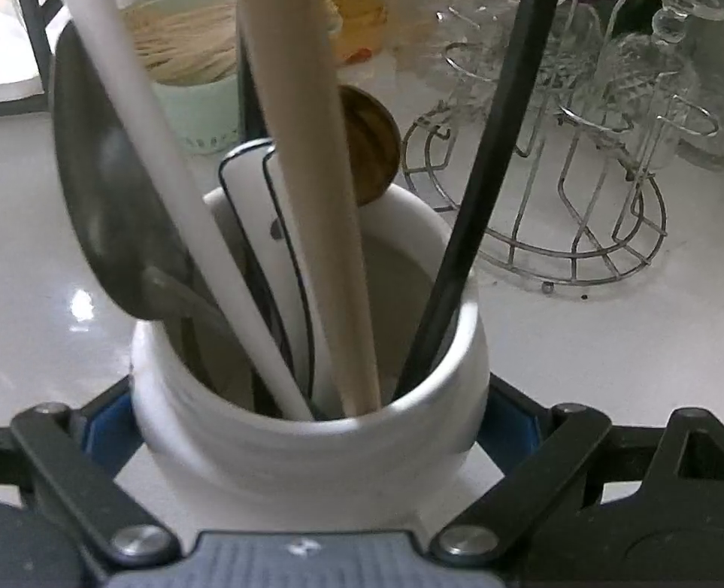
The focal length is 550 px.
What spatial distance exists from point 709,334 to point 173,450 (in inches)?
11.26

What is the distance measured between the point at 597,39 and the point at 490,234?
0.136m

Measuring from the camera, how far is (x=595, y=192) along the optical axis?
0.321 meters

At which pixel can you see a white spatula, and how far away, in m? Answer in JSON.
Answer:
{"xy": [268, 248], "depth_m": 0.098}

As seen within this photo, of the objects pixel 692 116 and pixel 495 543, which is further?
pixel 692 116

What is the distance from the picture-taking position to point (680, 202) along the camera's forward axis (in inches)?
13.06

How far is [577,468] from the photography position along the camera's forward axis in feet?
0.251

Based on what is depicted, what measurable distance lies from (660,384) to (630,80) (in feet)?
0.569

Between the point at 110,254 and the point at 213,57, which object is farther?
the point at 213,57

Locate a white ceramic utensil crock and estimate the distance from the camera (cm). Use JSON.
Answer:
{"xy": [309, 444], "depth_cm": 8.8}

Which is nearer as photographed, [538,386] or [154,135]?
[154,135]

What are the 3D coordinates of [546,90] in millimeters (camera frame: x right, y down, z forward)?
(115, -121, 309)

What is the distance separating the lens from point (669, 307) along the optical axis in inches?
10.86

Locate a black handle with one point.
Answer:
(508,83)

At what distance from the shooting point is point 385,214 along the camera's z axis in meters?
0.123

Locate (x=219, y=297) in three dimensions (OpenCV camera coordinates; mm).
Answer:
(-23, 1, 86)

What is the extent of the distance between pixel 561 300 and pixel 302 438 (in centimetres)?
21.8

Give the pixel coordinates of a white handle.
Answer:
(117, 68)

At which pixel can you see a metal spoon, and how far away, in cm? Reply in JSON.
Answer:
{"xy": [110, 203], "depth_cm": 7.6}

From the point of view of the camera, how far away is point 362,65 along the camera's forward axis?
0.400 meters

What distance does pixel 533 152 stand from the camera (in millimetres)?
343

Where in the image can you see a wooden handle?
(283, 30)

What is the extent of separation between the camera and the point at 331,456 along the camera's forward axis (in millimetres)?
90
